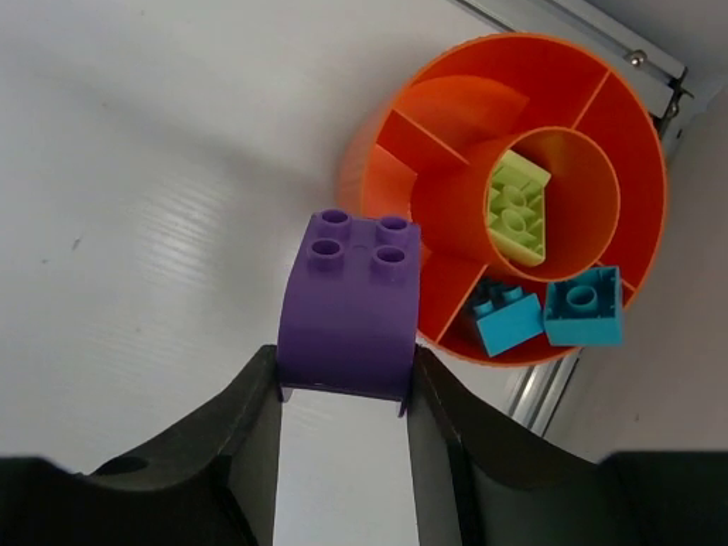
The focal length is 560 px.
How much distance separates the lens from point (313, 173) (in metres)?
0.319

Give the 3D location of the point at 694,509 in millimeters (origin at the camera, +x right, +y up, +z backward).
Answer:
(19, -14, -32)

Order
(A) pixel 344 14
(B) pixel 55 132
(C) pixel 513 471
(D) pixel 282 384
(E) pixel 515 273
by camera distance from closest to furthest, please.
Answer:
(C) pixel 513 471, (D) pixel 282 384, (E) pixel 515 273, (B) pixel 55 132, (A) pixel 344 14

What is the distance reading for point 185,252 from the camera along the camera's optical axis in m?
0.308

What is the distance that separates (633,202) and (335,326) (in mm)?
214

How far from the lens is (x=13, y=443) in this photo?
0.298 meters

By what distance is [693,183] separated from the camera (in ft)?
1.251

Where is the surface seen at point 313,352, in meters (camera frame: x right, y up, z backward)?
(-0.012, -0.018, -0.128)

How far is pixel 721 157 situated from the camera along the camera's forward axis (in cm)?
37.0

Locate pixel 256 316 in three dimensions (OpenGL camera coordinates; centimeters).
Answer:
(-6.2, -2.5, -32.1)

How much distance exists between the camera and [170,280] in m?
0.308

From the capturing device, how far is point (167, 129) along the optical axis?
29.9 centimetres

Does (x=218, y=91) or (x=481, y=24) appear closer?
(x=218, y=91)

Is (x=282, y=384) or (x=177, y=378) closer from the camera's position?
(x=282, y=384)

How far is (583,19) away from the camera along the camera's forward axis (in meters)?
0.363

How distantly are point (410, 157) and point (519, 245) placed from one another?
7.7 cm

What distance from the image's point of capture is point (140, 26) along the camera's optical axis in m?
0.290

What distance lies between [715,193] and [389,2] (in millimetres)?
239

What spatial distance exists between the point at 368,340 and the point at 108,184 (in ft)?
0.741

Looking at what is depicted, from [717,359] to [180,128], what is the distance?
1.052ft

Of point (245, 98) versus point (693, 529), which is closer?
point (693, 529)

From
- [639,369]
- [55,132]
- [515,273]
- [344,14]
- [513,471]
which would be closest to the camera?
[513,471]

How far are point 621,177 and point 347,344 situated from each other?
219mm
